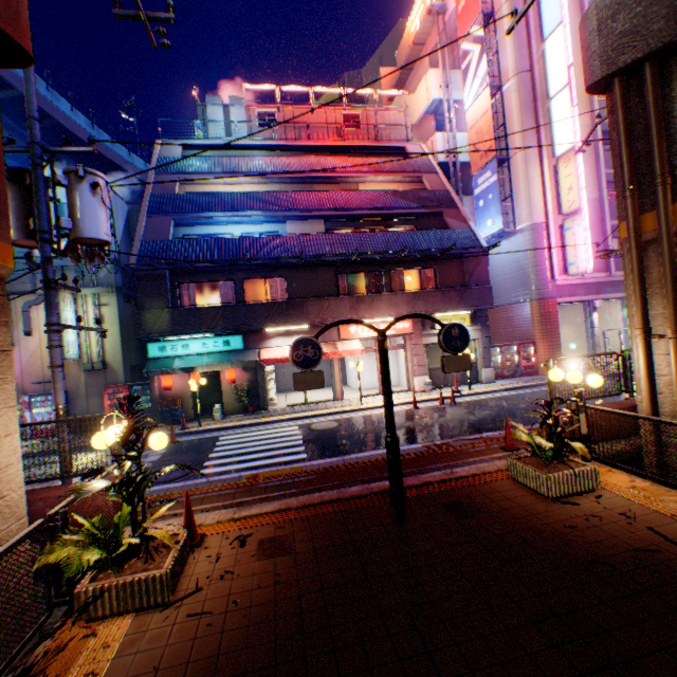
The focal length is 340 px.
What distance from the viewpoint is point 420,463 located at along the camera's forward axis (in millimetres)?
8461

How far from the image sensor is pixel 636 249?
6438 millimetres

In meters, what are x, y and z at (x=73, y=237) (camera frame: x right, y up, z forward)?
(-5.99, 2.28, 7.65)

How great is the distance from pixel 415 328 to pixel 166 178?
53.9 ft

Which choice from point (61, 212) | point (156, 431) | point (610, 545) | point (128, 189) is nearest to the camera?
point (610, 545)

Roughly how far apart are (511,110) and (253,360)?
21.3m

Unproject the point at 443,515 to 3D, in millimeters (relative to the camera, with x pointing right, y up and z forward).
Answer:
(1765, -2971, 5676)

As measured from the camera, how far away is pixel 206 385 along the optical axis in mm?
20266

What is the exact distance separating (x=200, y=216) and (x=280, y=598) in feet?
58.6

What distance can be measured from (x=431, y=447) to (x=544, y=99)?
22584 millimetres

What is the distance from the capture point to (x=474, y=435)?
1028 centimetres

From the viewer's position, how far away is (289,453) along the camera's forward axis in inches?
431

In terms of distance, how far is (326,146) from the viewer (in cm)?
2320

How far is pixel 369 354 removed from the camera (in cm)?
2156

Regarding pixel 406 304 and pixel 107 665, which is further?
pixel 406 304

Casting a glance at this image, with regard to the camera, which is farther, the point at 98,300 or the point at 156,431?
the point at 98,300

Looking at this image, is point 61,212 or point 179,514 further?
point 61,212

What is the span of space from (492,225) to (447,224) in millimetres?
4277

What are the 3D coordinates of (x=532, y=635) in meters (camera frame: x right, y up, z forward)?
(1.93, -2.95, 3.36)

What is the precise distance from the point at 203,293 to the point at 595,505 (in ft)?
55.7

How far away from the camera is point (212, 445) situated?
12.7m

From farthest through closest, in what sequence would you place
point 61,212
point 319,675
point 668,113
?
1. point 61,212
2. point 668,113
3. point 319,675

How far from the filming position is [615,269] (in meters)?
20.7
